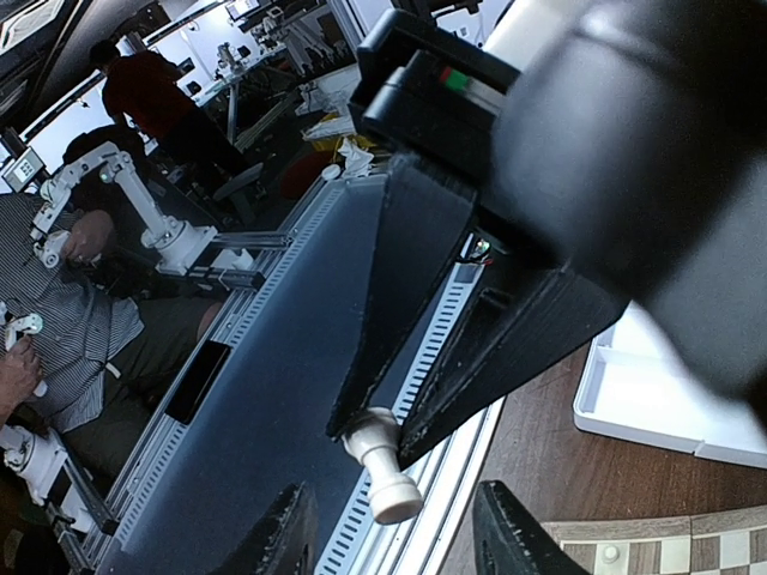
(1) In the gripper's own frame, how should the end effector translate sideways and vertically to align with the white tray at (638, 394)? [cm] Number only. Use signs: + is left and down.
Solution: (-25.8, 16.4)
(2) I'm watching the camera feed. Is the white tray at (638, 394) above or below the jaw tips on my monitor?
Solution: above
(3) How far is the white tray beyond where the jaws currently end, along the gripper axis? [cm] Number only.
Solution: 22.4
